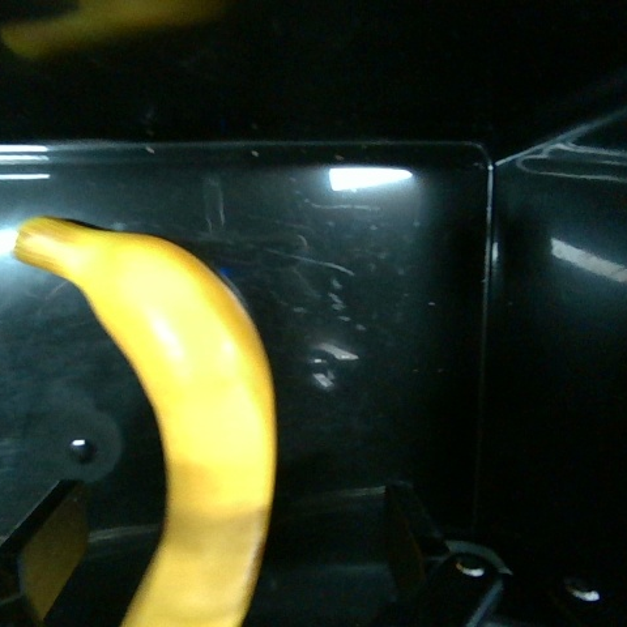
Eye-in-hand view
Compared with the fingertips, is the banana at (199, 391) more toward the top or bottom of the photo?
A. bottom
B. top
B
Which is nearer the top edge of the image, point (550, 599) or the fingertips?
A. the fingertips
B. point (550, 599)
A
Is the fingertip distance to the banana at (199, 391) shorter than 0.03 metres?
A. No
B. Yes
A
